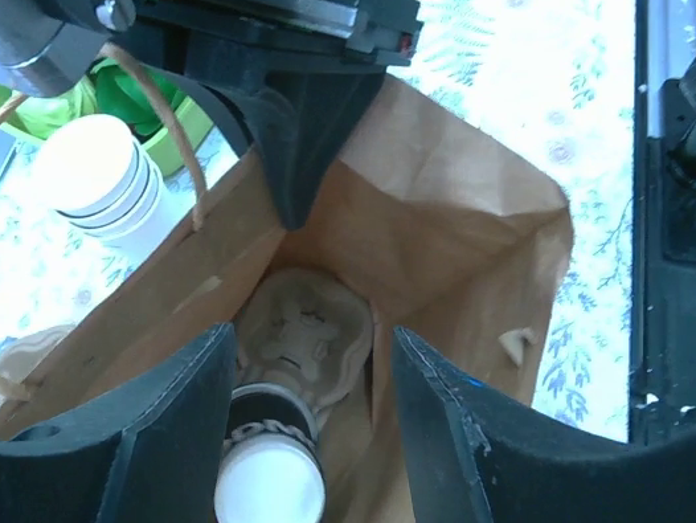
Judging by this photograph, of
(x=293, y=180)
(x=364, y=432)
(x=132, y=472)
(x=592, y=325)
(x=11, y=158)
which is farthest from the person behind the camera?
(x=11, y=158)

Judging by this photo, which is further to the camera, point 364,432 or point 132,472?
point 364,432

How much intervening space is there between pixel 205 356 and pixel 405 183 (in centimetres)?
15.1

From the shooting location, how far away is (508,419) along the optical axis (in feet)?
0.273

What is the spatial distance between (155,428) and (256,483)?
0.221 metres

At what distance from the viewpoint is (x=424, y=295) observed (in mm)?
350

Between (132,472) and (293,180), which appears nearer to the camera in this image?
(132,472)

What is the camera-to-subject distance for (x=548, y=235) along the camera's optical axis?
0.228 m

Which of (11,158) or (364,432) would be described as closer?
(364,432)

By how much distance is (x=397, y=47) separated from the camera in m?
0.183

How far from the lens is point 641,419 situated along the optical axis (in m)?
0.417

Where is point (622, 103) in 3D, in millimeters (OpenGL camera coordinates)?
(276, 158, -540)

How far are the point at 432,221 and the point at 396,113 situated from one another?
0.057 meters

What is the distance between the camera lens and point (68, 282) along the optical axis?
544mm

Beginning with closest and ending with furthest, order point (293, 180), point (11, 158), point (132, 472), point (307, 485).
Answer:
point (132, 472), point (293, 180), point (307, 485), point (11, 158)

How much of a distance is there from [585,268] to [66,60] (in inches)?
18.28

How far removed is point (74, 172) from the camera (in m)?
0.396

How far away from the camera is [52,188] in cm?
39.2

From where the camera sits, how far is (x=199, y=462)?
0.359 ft

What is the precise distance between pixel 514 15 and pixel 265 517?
587 mm

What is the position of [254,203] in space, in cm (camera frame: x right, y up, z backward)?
(-3.9, 2.4, -21.3)

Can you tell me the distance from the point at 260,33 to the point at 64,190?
33.2cm

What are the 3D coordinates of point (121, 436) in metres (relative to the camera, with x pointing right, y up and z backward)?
(-0.032, -0.025, -0.070)
